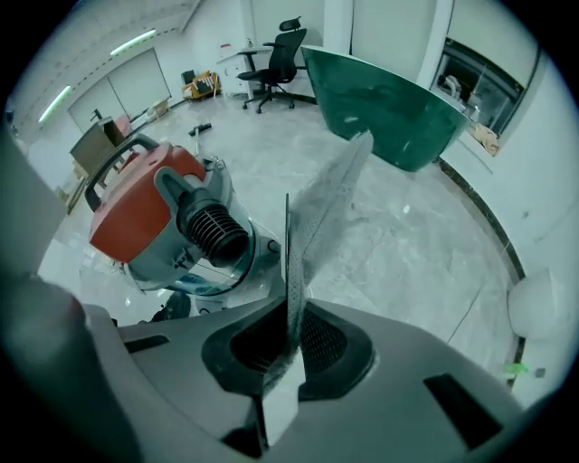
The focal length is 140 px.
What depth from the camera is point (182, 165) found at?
0.148 meters

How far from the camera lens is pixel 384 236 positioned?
1.732ft

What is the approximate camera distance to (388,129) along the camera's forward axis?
1.955 ft

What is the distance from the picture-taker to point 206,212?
0.426 feet

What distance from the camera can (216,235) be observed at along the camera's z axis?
0.396ft

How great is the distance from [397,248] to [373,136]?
0.728 meters

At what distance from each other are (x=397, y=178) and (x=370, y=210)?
1.284 ft

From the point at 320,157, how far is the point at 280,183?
0.335 m

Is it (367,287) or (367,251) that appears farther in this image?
(367,251)

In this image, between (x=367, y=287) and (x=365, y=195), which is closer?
(x=367, y=287)

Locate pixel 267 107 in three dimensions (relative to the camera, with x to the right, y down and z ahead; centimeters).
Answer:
(-27.5, -155.4, 134.8)

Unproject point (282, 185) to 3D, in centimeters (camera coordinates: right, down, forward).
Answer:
(-3.4, -23.3, 67.5)

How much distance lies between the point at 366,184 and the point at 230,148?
964mm

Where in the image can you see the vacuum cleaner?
[137, 212]

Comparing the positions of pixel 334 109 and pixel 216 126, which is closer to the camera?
pixel 334 109

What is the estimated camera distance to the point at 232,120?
3.925ft

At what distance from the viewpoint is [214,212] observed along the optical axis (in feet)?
0.439

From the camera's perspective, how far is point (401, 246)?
19.80 inches
